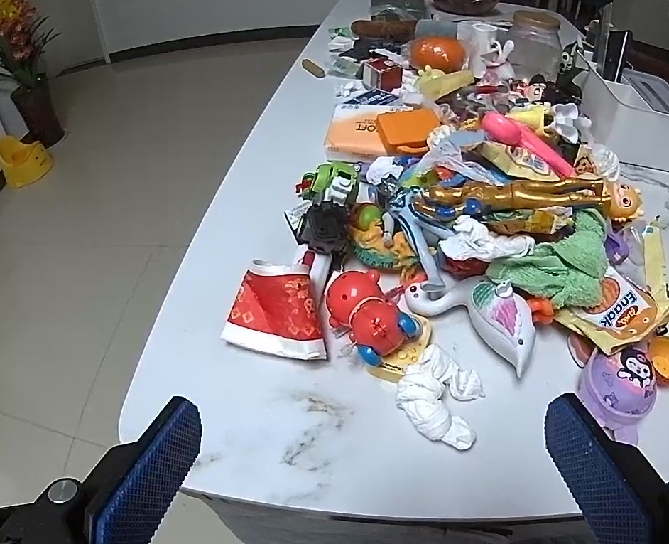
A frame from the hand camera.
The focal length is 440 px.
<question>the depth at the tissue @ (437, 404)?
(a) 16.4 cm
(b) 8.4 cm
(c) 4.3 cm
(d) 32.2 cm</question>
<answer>(d) 32.2 cm</answer>
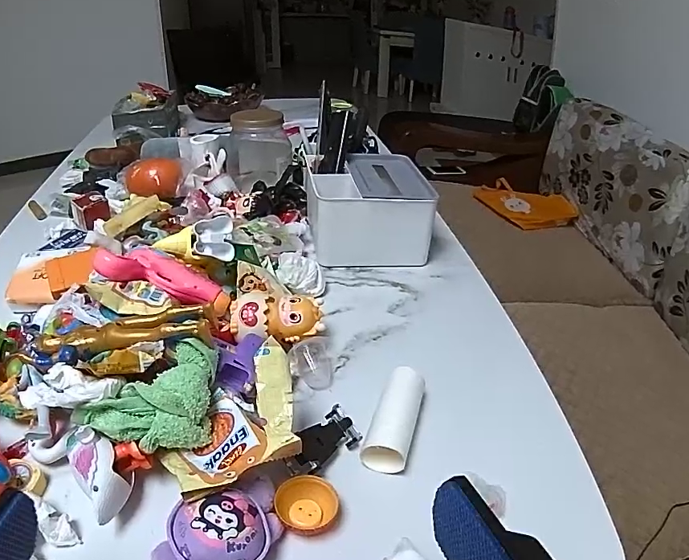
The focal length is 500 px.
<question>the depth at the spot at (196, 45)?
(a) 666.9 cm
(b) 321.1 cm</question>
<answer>(b) 321.1 cm</answer>
